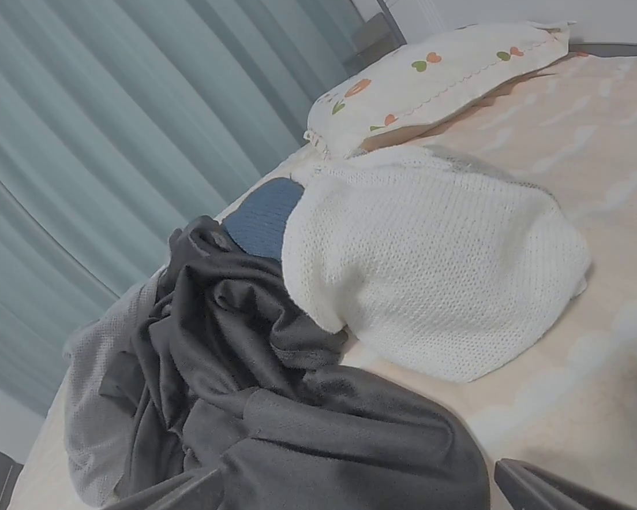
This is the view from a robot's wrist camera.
Input: Which is the closer of the two, the surface at (423, 455) or the surface at (372, 73)?
Output: the surface at (423, 455)
Input: Which is the closer of the two, the surface at (527, 111) or the surface at (585, 141)?
Output: the surface at (585, 141)
Input: Which is the closer of the two, the surface at (315, 53) or the surface at (344, 213)?
Output: the surface at (344, 213)
Input: From the camera, how far is the surface at (479, 283) (cm)?
Output: 12 cm
Input: Please determine how far apart the surface at (585, 141) and the surface at (527, 111) are. In cm, please.
Output: 12 cm
